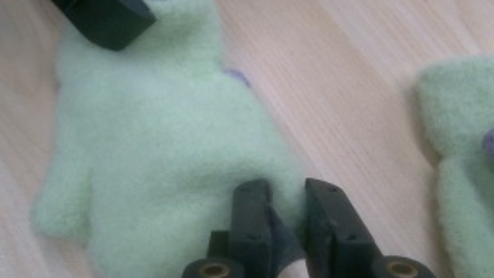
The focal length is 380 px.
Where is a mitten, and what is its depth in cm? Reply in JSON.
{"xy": [168, 137], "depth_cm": 8.9}
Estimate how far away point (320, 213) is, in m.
0.084
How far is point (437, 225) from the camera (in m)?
0.135
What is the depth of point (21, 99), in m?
0.145
